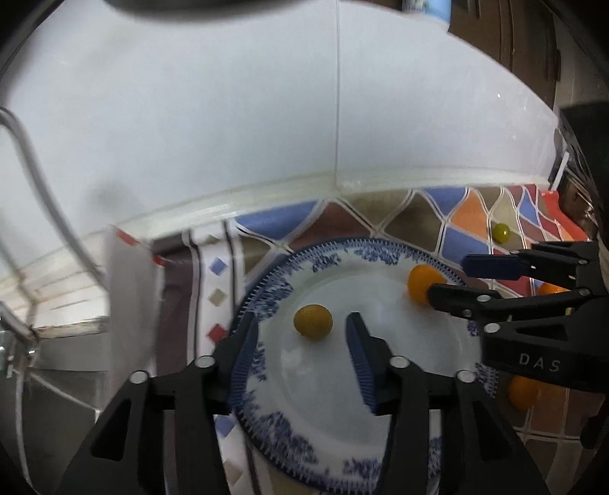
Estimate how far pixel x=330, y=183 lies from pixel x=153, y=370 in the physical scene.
About 24.5 centimeters.

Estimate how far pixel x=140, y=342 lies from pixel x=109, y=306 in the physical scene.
About 4.3 centimeters.

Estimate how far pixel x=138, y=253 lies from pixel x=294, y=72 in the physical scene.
About 20.3 centimeters.

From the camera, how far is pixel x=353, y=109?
About 18.4 centimeters.

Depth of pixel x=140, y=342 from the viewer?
About 14.5 centimeters.

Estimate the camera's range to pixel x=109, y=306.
About 11.9 centimeters.

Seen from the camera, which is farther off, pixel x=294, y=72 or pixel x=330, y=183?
Pixel x=330, y=183.

